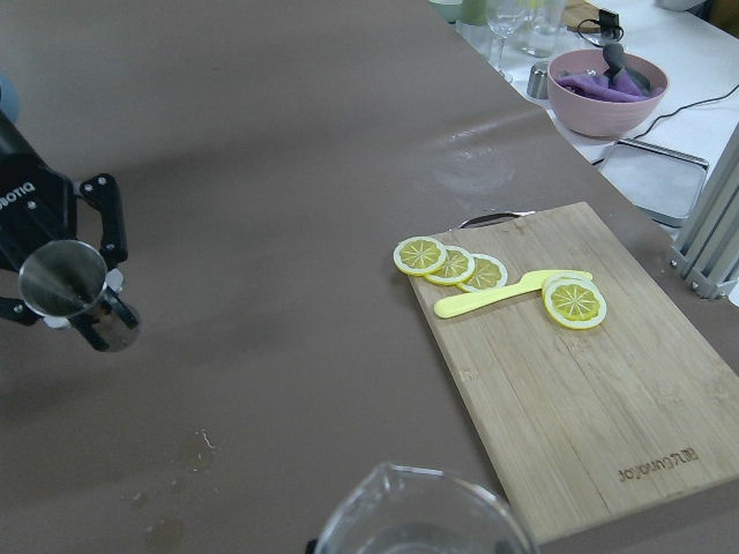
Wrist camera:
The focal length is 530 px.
Between the surface at [337, 38] and the surface at [493, 128], which is nearer the lens? Answer: the surface at [493, 128]
Estimate depth: the surface at [589, 426]. Answer: 44.3 centimeters
I want to know how far the surface at [58, 199] is from the camera. Answer: 36.1 centimeters
From where this photo was taken, how far away is the surface at [640, 91]? Answer: 87.1 centimeters
